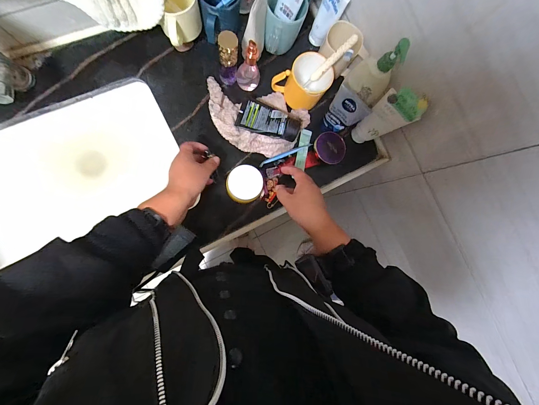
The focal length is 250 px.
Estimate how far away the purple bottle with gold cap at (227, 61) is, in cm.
49.2
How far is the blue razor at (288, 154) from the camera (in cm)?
54.2
